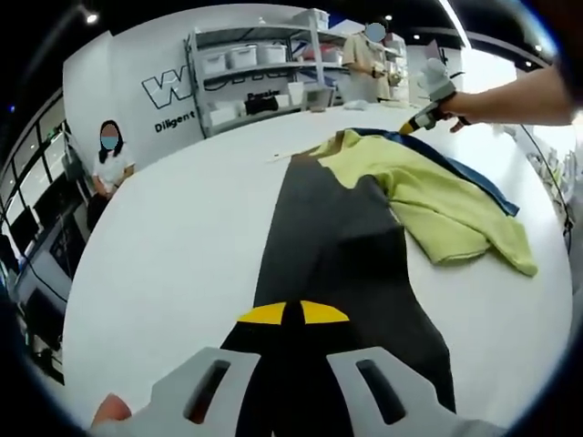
What's the depth to point [168, 150] in inches? Tell me briefly.
Approximately 73.7 inches.
What's the depth to point [387, 240] in inches? Tell me briefly.
Approximately 5.2 inches.
What's the depth to point [171, 118] in inches? Tell me briefly.
Approximately 68.3 inches.
What's the depth to point [393, 339] in inches? Tell me briefly.
Approximately 3.4 inches.
What's the depth to point [169, 147] in inches? Tell me briefly.
Approximately 73.8 inches.
What's the depth to point [252, 316] in inches? Tell me briefly.
Approximately 3.5 inches.
